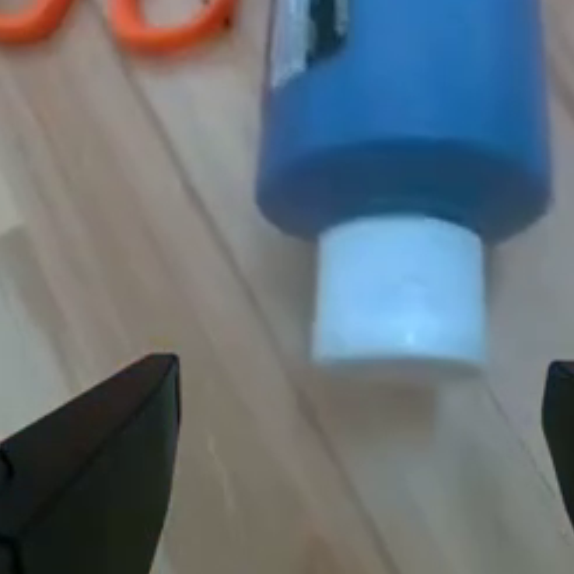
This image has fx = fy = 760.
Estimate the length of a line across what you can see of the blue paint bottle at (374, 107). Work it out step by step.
Physical size: about 4.5 cm
Edges: (267, 107), (544, 107)
Size in pixels = 544 - 267 = 277 px
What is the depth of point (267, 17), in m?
0.177
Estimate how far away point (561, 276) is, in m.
0.154
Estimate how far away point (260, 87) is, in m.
0.170
